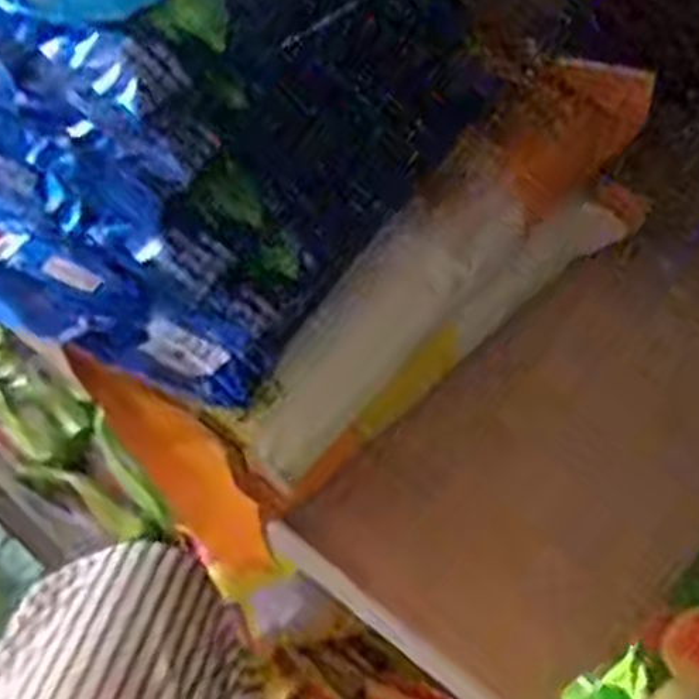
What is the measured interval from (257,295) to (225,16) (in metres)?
0.11

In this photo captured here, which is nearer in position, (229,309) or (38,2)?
(38,2)

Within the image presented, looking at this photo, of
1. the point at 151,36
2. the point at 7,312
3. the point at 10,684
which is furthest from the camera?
the point at 10,684

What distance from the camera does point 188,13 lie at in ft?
1.17

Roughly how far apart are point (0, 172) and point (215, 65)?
108 millimetres

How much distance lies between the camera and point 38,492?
870mm

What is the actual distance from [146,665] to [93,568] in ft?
0.25

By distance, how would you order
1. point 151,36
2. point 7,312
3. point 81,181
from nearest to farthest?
point 151,36
point 81,181
point 7,312

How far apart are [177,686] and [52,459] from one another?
0.35m

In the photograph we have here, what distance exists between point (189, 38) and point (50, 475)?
1.864 ft

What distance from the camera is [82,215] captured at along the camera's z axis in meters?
0.41

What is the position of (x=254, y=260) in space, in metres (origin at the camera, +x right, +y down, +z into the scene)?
(-0.035, -0.033, 0.416)

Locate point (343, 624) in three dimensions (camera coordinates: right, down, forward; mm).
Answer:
(-4, 188, 767)

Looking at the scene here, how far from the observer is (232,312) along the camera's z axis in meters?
0.42

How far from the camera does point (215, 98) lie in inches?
14.57

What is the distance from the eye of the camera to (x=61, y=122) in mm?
398

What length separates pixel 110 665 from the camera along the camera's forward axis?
1.782 ft

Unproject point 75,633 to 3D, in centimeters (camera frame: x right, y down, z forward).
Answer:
(-13.9, 14.4, 55.7)

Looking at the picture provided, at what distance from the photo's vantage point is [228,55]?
0.37 meters

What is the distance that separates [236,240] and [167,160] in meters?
0.05

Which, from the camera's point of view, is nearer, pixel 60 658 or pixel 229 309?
pixel 229 309

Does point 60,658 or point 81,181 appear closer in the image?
point 81,181

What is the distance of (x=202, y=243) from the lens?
402 millimetres
